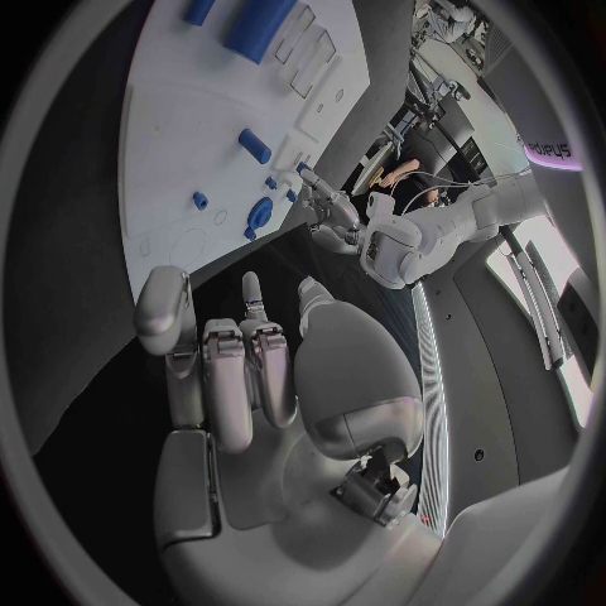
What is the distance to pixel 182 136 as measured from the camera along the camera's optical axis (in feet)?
0.303

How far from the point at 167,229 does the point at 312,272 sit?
99.5 centimetres

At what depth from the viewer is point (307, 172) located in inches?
10.67

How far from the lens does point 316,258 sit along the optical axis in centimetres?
121.1

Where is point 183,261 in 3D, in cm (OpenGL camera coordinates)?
(-17.2, 4.9, -21.8)

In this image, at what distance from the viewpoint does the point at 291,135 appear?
8.44 inches

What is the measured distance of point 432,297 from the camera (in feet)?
7.118

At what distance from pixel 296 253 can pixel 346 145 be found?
0.698m

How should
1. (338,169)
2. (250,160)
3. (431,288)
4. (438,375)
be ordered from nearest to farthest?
(250,160) → (338,169) → (438,375) → (431,288)

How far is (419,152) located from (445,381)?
5.945 feet

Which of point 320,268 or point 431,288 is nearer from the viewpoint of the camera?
point 320,268

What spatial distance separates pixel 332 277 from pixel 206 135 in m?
1.195

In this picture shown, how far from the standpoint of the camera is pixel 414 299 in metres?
2.499

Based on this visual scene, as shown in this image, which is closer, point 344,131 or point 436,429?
point 344,131

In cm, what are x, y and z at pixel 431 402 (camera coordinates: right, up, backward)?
(129.0, -77.4, -125.0)

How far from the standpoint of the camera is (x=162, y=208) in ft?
0.396

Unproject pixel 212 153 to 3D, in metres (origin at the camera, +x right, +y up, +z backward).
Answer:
(-0.084, 0.118, -0.130)

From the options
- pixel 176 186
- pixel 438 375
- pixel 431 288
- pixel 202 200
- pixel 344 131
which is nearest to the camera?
pixel 176 186

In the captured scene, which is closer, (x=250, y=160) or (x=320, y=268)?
(x=250, y=160)

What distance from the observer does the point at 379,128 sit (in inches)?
19.36

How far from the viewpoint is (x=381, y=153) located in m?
1.295

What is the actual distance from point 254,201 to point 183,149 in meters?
0.182

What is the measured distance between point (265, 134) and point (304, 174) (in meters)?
0.112
